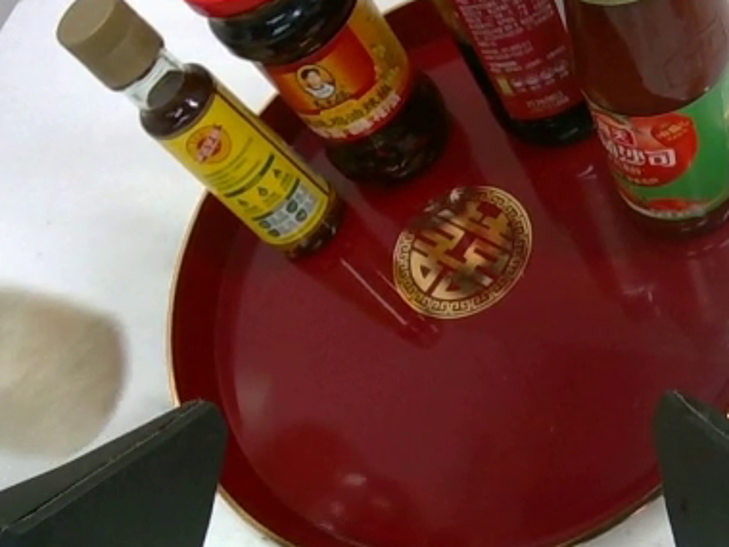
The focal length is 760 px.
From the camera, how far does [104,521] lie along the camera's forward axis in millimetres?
103

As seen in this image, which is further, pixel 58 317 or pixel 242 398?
pixel 242 398

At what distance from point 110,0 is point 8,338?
0.126 m

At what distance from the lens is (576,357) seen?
29.9 cm

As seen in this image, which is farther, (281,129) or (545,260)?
(281,129)

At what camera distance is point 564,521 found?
270mm

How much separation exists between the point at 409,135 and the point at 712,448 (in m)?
0.276

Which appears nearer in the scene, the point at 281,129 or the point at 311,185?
the point at 311,185

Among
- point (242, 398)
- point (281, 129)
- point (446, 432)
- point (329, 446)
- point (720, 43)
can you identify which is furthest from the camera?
point (281, 129)

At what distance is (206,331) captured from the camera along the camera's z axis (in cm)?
40.0

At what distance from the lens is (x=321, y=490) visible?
33.0cm

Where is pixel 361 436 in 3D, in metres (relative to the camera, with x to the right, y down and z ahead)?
(-0.001, 0.072, 0.332)

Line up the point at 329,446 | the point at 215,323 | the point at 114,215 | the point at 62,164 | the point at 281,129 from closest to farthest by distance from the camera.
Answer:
1. the point at 329,446
2. the point at 215,323
3. the point at 281,129
4. the point at 114,215
5. the point at 62,164

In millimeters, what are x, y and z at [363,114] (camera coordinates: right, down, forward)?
(0, -71, 347)

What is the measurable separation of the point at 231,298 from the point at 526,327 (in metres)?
0.167

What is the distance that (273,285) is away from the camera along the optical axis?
1.316 feet

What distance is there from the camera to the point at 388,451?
32.2 cm

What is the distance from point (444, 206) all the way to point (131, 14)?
157 millimetres

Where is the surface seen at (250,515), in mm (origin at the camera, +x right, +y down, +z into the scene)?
(-47, 101, 316)

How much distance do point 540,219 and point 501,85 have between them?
0.204ft

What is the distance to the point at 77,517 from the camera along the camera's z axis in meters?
0.097

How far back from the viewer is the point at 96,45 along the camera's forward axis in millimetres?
291
